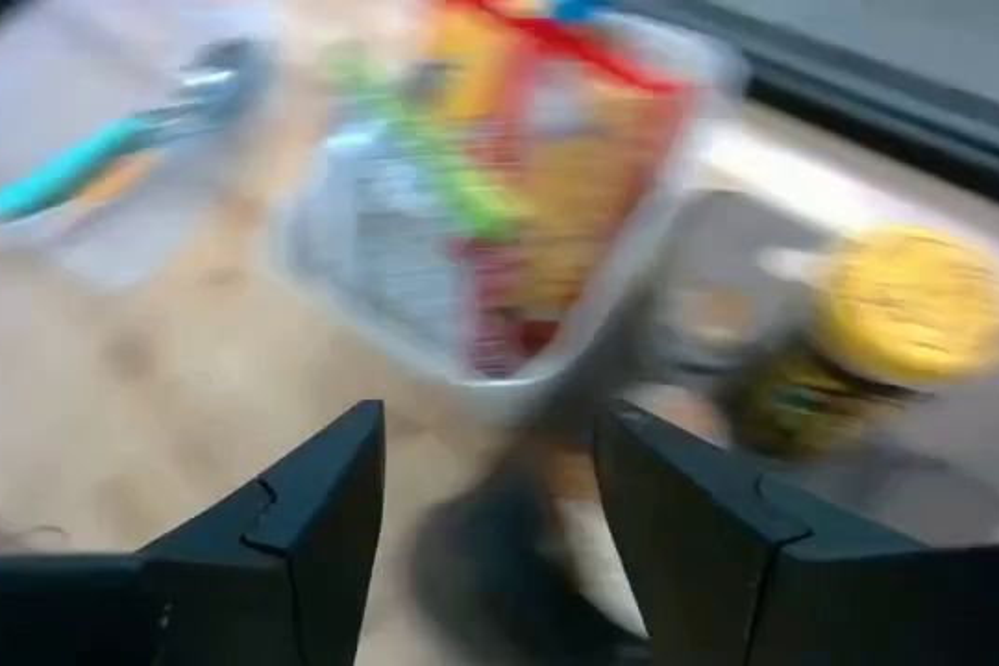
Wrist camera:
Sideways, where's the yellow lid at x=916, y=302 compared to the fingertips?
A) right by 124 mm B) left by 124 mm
A
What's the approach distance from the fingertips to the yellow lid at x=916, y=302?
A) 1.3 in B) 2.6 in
B
